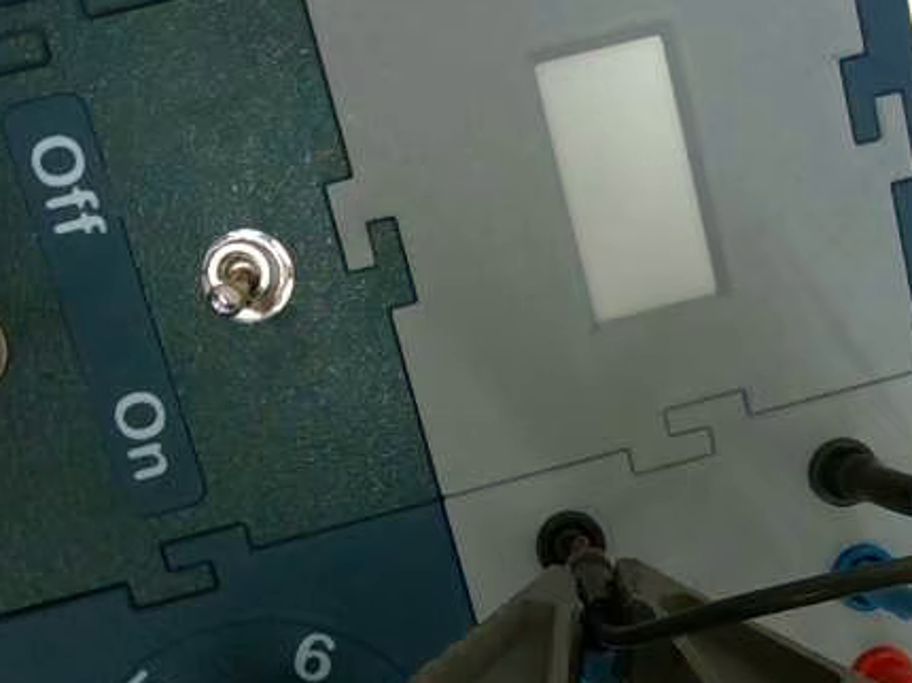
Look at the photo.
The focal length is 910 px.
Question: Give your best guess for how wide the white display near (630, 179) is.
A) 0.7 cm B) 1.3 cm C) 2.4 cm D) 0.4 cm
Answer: C

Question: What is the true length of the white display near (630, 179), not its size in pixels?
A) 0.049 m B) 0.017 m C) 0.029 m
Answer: A

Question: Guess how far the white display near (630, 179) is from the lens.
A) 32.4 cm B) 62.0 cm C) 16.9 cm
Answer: C

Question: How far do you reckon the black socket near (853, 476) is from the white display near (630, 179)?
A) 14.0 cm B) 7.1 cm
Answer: B

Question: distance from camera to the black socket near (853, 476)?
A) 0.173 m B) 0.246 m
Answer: A

